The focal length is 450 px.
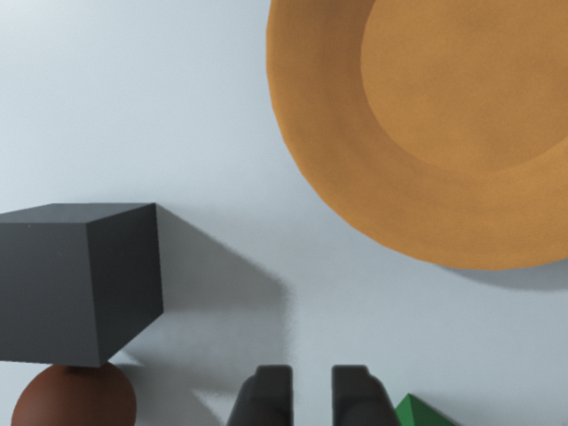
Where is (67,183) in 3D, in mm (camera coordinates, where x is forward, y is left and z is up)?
(210, 102, 14)

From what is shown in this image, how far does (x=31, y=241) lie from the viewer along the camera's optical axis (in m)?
0.157

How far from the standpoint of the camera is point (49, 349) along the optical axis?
6.40 inches

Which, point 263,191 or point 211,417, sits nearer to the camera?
point 263,191

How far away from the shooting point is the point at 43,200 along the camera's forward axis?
0.213 m

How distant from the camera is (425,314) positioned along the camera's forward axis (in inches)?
7.47

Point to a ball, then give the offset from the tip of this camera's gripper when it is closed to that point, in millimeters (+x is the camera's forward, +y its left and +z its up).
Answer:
(77, 398), offset (69, 91, -24)

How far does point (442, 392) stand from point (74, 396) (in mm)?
154

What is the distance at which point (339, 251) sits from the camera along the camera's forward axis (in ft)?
0.630

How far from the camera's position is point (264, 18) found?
18.2cm

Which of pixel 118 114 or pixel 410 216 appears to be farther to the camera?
pixel 118 114

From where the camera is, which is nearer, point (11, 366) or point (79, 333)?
point (79, 333)

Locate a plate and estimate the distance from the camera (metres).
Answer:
(430,122), 0.174 metres

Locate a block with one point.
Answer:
[77,280]

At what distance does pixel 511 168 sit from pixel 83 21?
189 mm

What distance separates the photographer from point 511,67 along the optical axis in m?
0.166

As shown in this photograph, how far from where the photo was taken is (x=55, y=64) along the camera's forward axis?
201 millimetres

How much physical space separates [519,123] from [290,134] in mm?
87

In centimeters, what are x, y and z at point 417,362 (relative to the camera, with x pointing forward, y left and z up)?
(19.4, -5.8, -6.5)

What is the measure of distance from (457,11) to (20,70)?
0.623 ft
